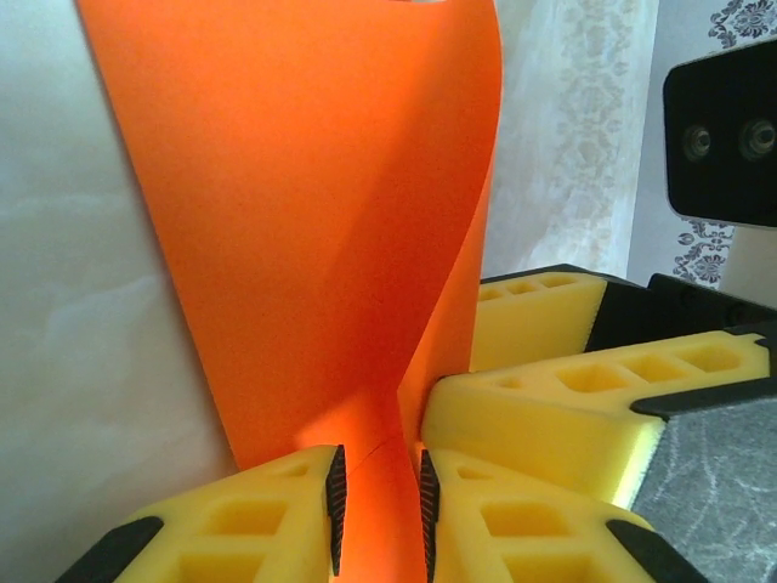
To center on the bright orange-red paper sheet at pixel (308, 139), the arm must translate left.
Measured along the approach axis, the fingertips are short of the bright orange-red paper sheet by 2.6 centimetres.
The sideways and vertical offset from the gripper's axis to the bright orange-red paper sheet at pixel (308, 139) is 1.5 centimetres left and 5.9 centimetres up.
